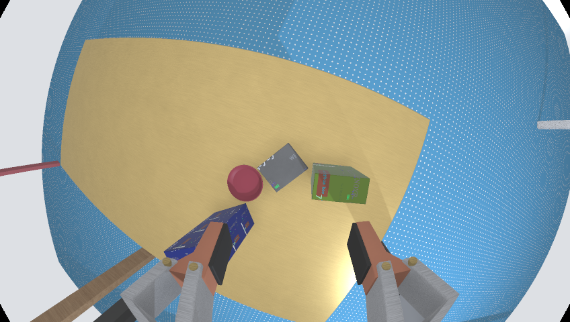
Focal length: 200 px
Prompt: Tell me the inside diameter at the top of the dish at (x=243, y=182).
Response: 7.8 centimeters

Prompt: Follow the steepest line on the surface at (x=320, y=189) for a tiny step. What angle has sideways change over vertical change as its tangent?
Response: 90°

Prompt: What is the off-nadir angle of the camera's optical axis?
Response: 9°

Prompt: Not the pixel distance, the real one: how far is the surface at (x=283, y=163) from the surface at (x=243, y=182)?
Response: 10.3 centimeters

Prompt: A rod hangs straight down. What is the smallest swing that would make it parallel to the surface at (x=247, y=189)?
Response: 90°

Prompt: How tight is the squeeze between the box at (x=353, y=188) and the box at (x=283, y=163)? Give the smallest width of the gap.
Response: 0.9 centimeters

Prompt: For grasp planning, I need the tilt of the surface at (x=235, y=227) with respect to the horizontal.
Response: 90°

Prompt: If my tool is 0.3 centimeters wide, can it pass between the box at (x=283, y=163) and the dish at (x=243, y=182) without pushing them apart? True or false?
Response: true

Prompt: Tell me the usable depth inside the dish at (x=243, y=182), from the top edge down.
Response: 1.1 centimeters

